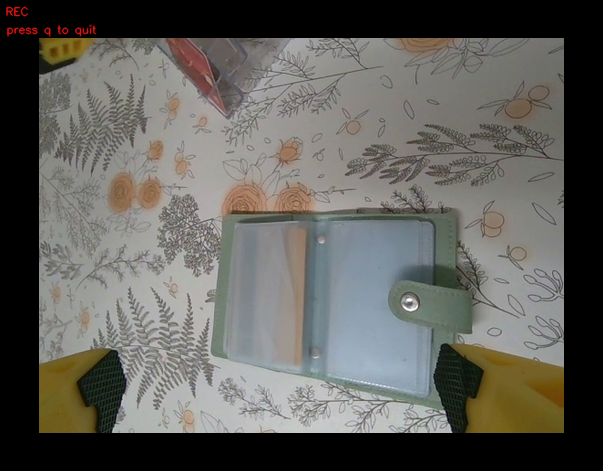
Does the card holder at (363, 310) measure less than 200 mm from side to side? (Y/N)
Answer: Y
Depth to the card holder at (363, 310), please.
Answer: The camera's distance to the card holder at (363, 310) comes out to 206 mm.
